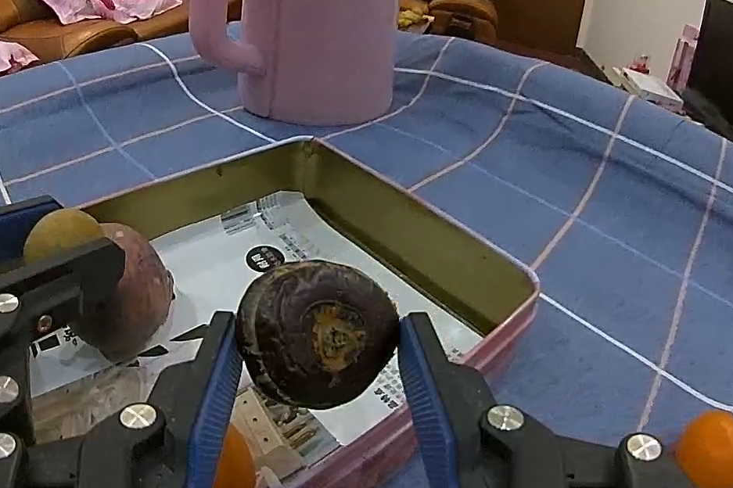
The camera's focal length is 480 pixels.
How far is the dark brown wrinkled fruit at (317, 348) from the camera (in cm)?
11.7
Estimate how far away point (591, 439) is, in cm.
15.3
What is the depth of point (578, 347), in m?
0.20
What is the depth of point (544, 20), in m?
3.73
